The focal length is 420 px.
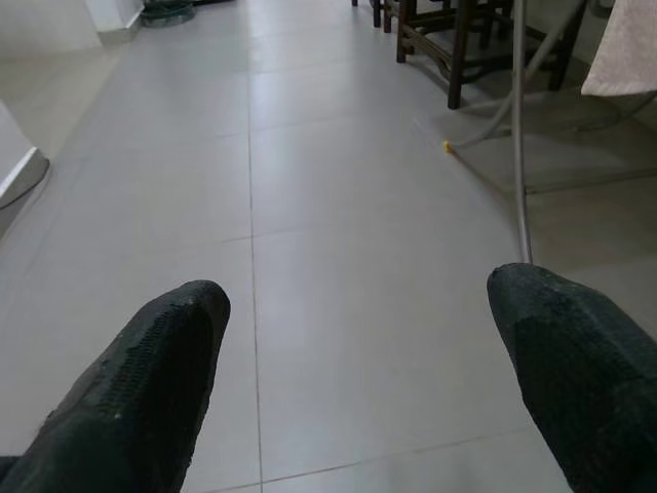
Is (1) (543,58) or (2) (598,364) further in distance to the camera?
(1) (543,58)

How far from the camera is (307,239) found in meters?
1.049

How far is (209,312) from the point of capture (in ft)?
0.291

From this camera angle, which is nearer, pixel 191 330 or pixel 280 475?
pixel 191 330

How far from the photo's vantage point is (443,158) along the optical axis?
1258mm

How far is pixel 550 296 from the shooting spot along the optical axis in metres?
0.080

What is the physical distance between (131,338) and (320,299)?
2.763ft

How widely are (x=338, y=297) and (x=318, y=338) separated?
0.352 feet

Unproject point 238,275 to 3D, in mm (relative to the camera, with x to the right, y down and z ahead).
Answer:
(-218, 69, 984)

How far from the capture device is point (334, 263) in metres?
0.978

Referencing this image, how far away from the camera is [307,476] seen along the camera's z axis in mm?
658

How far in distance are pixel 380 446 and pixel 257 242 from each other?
1.873ft

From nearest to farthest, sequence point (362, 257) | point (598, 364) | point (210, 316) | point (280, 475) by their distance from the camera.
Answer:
1. point (598, 364)
2. point (210, 316)
3. point (280, 475)
4. point (362, 257)

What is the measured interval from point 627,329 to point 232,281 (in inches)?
37.38

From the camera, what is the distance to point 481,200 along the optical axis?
1091 millimetres

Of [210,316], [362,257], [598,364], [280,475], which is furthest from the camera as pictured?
[362,257]

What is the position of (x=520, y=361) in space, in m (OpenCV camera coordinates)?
(0.037, 0.022, 0.081)

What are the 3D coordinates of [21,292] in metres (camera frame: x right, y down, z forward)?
(-0.753, 0.111, 1.013)

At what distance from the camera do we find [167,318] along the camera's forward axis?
2.97 inches

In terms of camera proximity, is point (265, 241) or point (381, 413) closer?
point (381, 413)

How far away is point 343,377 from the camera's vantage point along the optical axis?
2.534 ft

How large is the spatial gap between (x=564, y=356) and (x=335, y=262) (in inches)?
35.91

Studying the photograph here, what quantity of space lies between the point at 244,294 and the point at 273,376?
22.1 cm
